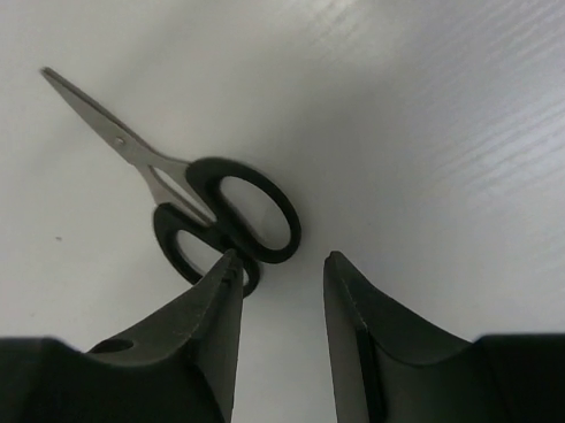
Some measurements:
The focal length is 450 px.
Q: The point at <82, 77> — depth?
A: 16.3 cm
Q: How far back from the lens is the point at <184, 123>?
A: 16.1 cm
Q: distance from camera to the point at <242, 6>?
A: 13.8 cm
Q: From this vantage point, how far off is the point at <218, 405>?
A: 9.0 cm
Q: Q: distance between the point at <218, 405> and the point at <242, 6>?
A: 11.3 cm
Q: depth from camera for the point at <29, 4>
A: 15.5 cm
